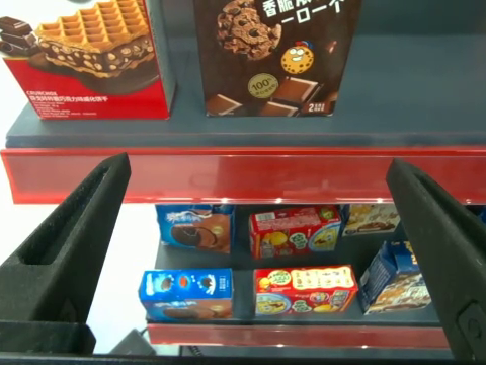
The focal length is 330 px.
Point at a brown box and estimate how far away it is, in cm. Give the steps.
Pixel: (273, 42)
Endpoints: (200, 58), (346, 58)
Size in the image = 346 - 200 = 146 px
Real size ≈ 9.0 cm
Depth = focal length × real size / size in the image = 330 × 9.0 / 146 = 20.3 cm
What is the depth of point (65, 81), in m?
0.214
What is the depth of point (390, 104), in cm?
24.8
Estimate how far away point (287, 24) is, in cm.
18.5
